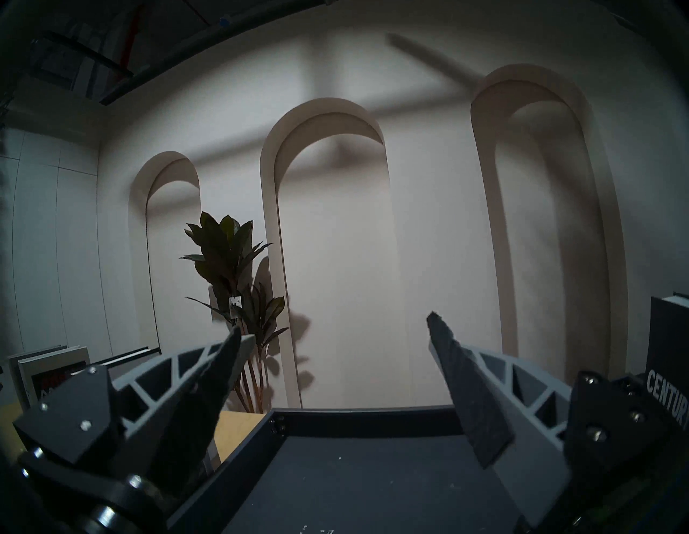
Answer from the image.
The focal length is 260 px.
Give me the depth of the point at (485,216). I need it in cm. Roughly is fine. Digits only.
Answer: 133
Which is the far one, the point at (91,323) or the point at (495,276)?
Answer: point at (91,323)
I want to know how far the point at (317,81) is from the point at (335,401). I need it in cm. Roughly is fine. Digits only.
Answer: 211
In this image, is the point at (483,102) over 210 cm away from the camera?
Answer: No.
